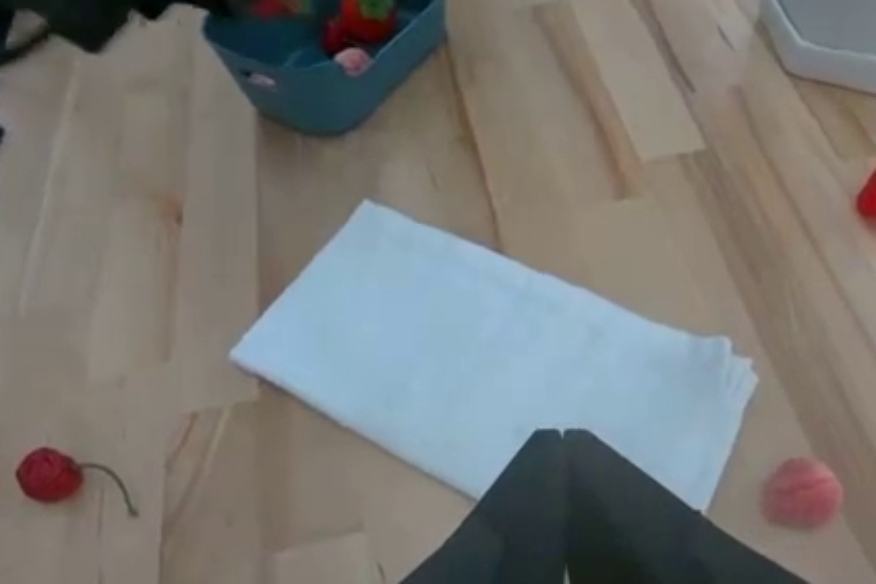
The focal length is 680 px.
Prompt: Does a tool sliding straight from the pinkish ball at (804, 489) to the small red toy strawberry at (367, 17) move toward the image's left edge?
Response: yes

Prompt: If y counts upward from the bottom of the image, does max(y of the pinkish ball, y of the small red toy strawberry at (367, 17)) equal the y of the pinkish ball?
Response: no

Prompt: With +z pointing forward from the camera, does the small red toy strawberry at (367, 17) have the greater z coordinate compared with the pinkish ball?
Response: yes

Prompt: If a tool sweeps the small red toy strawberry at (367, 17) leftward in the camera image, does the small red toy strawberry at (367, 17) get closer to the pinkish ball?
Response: no

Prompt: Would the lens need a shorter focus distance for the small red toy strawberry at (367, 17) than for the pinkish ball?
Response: no

